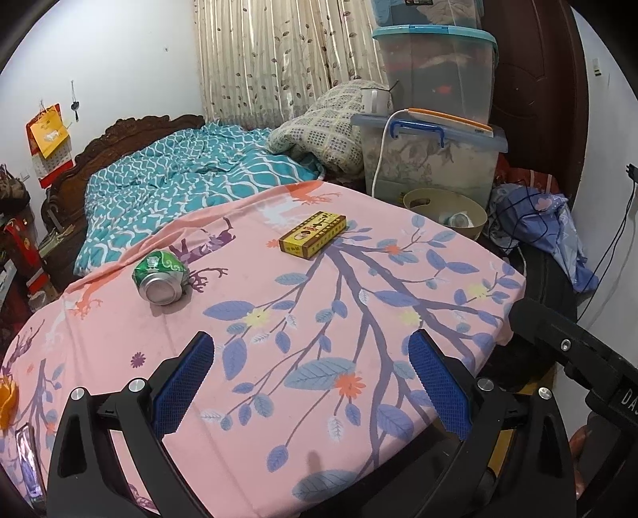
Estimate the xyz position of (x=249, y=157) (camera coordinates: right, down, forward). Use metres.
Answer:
(-0.271, -0.472, 0.954)

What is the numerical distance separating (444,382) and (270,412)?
17.7 centimetres

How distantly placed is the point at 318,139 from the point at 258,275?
0.578 metres

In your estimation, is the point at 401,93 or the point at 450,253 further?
the point at 401,93

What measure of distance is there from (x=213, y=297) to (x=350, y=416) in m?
0.246

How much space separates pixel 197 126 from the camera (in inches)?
76.83

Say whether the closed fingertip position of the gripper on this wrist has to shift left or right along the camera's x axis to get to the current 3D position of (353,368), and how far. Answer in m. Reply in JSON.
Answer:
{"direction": "right", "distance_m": 0.040}

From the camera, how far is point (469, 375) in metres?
0.071

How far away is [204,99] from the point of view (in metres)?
1.870

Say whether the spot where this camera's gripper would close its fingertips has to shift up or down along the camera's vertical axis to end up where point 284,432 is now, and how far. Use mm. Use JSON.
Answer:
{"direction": "down", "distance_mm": 112}

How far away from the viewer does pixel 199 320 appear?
0.972 feet

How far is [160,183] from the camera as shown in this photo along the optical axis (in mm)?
1151

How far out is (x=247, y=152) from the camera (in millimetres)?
1118

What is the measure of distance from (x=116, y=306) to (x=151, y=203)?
0.750 m

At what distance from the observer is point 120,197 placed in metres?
0.950

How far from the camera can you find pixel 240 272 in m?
0.376

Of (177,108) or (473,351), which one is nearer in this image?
(473,351)

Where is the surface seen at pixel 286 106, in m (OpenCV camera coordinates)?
(-0.190, -1.160, 1.485)

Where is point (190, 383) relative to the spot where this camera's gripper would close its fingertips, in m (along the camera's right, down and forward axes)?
(-0.049, 0.012, -0.050)

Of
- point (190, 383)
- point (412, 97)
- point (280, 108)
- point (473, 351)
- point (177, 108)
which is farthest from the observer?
point (177, 108)

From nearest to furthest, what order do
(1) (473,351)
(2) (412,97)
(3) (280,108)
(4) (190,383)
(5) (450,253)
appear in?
1. (4) (190,383)
2. (1) (473,351)
3. (5) (450,253)
4. (2) (412,97)
5. (3) (280,108)

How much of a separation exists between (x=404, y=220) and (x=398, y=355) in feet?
0.986

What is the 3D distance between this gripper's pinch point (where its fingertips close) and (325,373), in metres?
0.120

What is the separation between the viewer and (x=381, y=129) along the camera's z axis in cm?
60.5

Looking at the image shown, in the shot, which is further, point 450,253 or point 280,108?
point 280,108

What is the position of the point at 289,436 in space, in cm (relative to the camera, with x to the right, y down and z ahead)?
(-2.1, 14.8, 17.8)

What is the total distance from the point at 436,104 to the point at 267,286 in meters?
0.656
